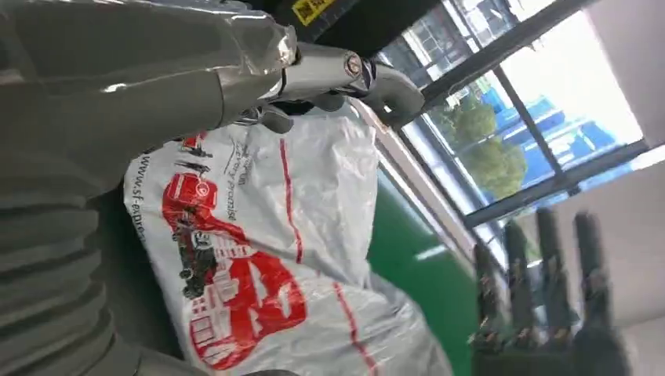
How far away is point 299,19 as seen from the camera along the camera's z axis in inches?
13.58
